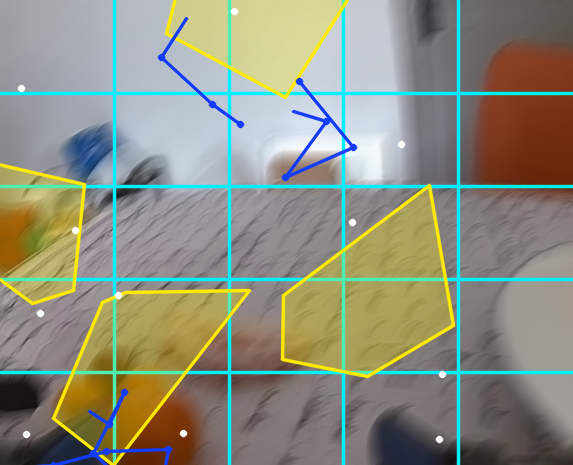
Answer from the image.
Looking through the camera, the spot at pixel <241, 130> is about 1.77m away.
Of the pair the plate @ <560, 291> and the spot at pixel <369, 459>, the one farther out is the plate @ <560, 291>.
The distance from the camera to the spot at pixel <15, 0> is 1.74m.
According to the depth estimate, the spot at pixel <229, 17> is 1.60m from the camera.
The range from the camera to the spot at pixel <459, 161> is 1.57m.
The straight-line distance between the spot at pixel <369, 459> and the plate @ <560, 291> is 0.14m.
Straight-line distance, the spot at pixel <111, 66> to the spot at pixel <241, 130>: 0.63m.
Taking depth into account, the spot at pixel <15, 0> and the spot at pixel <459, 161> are 2.01m apart.
